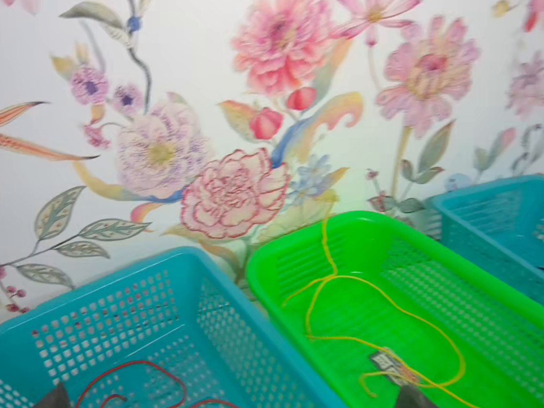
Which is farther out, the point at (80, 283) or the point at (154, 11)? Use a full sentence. Of the point at (80, 283) and the point at (154, 11), the one sitting further away is the point at (80, 283).
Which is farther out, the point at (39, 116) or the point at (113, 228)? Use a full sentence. Of the point at (39, 116) and the point at (113, 228), the one sitting further away is the point at (113, 228).
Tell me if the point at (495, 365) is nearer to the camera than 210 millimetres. no
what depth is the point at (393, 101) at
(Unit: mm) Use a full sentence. From where the picture was taken, the point at (393, 101) is about 477 millimetres away.
